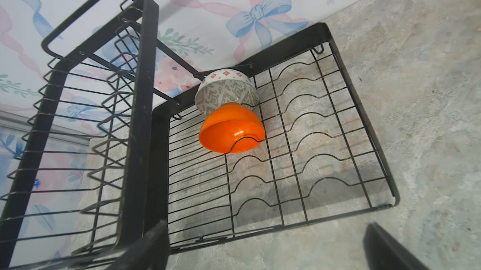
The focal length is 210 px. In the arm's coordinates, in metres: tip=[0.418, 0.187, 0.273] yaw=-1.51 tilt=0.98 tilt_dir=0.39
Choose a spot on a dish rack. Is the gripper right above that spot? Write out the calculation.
Dish rack: pixel (314, 175)
Going straight down, the gripper lands at: (338, 224)
Gap right in the picture ≈ -0.025 m
Gap up in the picture ≈ 0.066 m
Picture right, in the arm's axes = (cos(yaw), sin(yaw)) = (cos(-1.51), sin(-1.51)) = (0.061, -0.998)
Picture up, in the arm's axes = (-sin(yaw), cos(yaw)) = (0.998, 0.061)
Move = gap right × picture right + gap up × picture up = -0.025 × (0.061, -0.998) + 0.066 × (0.998, 0.061) = (0.064, 0.029) m
New position = tip + move = (0.418, 0.187) + (0.064, 0.029) = (0.482, 0.216) m
Distance to move = √(0.064² + 0.029²) = 0.070 m
Lined up (within 0.02 m)? 0.070 ≥ 0.02, so no
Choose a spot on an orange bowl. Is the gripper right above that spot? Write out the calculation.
Orange bowl: pixel (219, 134)
Going straight down, the gripper lands at: (338, 224)
Gap right in the picture ≈ -0.178 m
Gap up in the picture ≈ 0.139 m
Picture right, in the arm's axes = (cos(yaw), sin(yaw)) = (cos(-1.51), sin(-1.51)) = (0.061, -0.998)
Picture up, in the arm's axes = (-sin(yaw), cos(yaw)) = (0.998, 0.061)
Move = gap right × picture right + gap up × picture up = -0.178 × (0.061, -0.998) + 0.139 × (0.998, 0.061) = (0.128, 0.186) m
New position = tip + move = (0.418, 0.187) + (0.128, 0.186) = (0.546, 0.373) m
Distance to move = √(0.128² + 0.186²) = 0.226 m
Lined up (within 0.02 m)? 0.226 ≥ 0.02, so no
